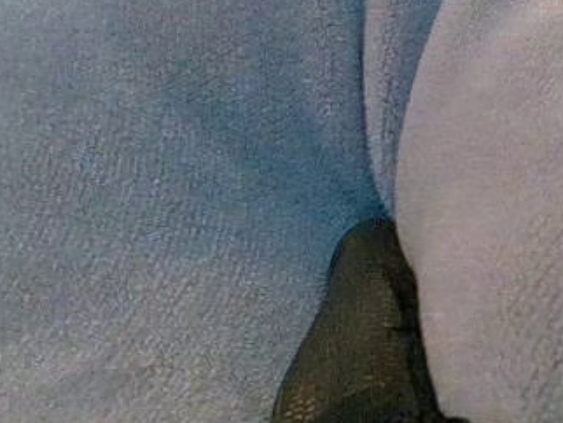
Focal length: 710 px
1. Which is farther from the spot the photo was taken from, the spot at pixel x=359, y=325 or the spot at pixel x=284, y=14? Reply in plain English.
The more distant is the spot at pixel x=284, y=14.
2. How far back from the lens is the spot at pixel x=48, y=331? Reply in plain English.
About 8.7 cm from the camera.
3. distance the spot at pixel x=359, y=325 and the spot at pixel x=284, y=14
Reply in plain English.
They're about 5.0 cm apart.
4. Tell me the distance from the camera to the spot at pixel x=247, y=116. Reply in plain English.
The depth is 9.9 cm.
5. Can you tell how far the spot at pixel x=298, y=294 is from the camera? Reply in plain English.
About 9.2 cm from the camera.
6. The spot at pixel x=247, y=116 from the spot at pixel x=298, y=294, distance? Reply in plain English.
~2.6 cm
